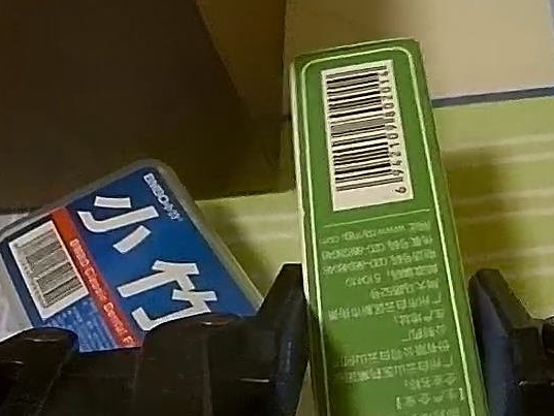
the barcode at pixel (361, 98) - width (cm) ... 1.5
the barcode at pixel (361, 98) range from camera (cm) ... 15.2
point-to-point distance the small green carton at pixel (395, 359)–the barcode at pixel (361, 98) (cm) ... 5.4
